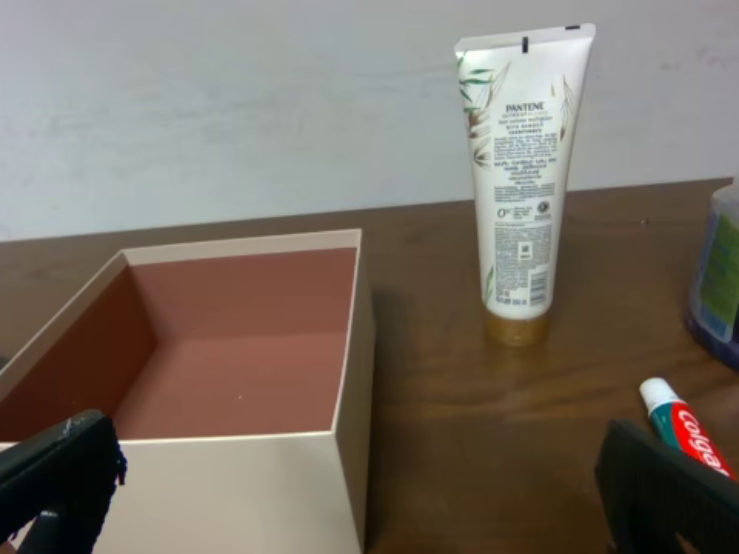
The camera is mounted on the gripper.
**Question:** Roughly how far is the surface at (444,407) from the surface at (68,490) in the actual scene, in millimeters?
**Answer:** 273 millimeters

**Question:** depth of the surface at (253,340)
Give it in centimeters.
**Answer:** 41.2 centimeters

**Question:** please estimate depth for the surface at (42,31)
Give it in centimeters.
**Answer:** 53.3 centimeters

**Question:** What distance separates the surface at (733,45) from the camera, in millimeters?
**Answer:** 521 millimeters

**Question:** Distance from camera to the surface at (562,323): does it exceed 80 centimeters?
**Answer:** no

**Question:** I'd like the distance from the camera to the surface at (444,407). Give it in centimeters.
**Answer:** 32.9 centimeters

